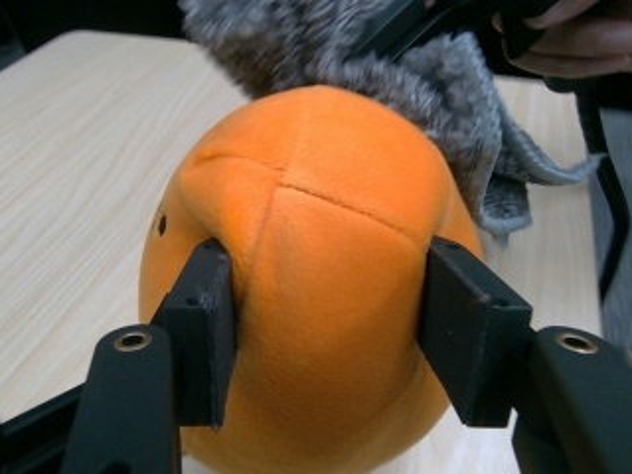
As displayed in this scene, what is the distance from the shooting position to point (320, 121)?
0.304ft

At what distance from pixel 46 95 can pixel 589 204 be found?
0.495 meters

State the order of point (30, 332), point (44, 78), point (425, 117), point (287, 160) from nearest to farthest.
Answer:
point (287, 160) → point (425, 117) → point (30, 332) → point (44, 78)

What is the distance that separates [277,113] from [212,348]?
0.053m

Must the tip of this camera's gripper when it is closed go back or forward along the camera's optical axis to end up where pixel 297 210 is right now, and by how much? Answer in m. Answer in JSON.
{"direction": "back", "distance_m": 0.029}

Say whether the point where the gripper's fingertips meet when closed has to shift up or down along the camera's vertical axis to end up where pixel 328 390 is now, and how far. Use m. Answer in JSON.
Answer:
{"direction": "down", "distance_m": 0.024}

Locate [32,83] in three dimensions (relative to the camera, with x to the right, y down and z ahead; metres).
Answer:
(-0.307, -0.166, 0.442)

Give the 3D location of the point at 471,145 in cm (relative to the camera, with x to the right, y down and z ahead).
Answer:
(4.8, -2.8, 13.6)

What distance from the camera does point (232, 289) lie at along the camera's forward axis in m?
0.086

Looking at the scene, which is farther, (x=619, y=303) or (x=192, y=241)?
(x=619, y=303)

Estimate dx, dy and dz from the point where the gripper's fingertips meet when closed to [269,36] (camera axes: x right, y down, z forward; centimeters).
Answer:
(-1.7, -6.9, 1.7)

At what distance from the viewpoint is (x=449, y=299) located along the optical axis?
83 mm

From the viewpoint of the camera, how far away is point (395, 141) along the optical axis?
0.314 ft

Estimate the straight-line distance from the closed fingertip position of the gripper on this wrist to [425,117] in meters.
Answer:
0.060

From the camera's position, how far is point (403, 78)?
0.443ft

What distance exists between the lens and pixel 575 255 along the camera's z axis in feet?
0.887

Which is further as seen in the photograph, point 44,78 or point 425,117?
point 44,78

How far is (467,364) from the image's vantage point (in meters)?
0.076

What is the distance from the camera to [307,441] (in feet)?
0.300

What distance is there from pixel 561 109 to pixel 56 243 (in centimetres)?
41.4

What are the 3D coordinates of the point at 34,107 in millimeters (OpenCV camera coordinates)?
(-283, -130, 410)

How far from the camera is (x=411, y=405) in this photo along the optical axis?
0.331ft

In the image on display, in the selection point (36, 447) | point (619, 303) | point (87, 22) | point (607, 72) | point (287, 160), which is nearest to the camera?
point (36, 447)

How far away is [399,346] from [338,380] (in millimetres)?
15

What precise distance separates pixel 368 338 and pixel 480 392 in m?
0.023

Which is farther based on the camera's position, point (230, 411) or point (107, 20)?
point (107, 20)
